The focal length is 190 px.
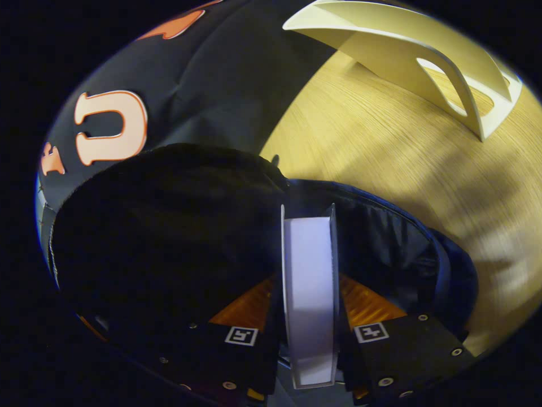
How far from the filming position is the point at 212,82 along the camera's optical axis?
1.044ft

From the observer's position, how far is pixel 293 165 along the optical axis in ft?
1.253

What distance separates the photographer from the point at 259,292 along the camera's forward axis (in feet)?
0.358

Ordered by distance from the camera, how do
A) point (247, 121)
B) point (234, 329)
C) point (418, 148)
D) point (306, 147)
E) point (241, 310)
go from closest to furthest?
point (234, 329) → point (241, 310) → point (418, 148) → point (306, 147) → point (247, 121)

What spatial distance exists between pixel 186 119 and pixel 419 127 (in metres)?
0.492

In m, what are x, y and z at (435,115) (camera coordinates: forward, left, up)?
(0.111, -0.171, 0.115)

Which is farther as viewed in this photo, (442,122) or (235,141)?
(235,141)

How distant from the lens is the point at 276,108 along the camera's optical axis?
45.4 cm

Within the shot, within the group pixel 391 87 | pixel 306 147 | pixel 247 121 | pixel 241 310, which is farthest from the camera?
pixel 247 121

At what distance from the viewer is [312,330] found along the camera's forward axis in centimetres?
8.5

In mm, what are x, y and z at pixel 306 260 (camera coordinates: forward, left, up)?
(113, -23, -43)

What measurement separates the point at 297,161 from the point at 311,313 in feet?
1.084

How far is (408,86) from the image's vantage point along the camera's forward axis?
0.441ft

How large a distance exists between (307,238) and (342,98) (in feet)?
0.983

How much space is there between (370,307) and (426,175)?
152 millimetres

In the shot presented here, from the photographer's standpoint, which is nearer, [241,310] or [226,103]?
[241,310]

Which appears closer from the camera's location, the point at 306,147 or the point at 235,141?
the point at 306,147

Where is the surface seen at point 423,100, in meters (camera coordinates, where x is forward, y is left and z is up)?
(0.122, -0.172, 0.145)

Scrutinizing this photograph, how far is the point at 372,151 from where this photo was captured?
0.651 feet

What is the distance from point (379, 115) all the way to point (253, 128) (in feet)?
1.264

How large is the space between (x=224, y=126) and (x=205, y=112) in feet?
0.256

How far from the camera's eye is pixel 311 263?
0.111 metres

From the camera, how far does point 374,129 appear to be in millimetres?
197
